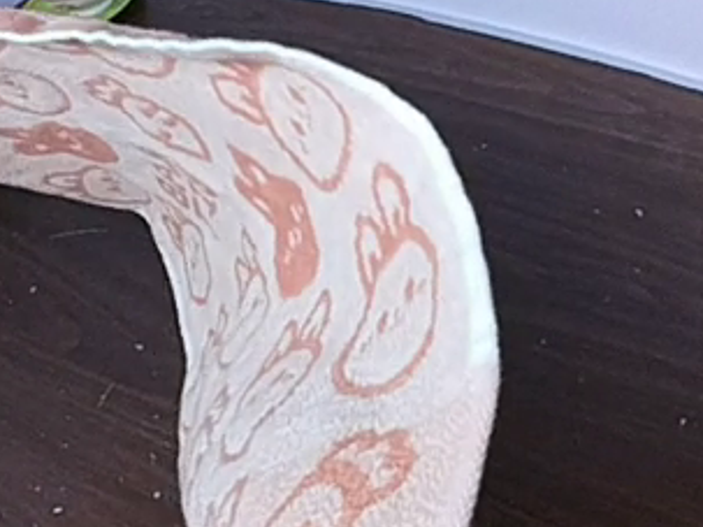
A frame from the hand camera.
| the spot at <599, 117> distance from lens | 627 mm |
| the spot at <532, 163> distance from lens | 603 mm |
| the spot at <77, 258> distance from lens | 613 mm |
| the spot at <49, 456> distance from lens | 507 mm |
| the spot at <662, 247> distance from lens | 538 mm |
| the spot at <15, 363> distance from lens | 559 mm |
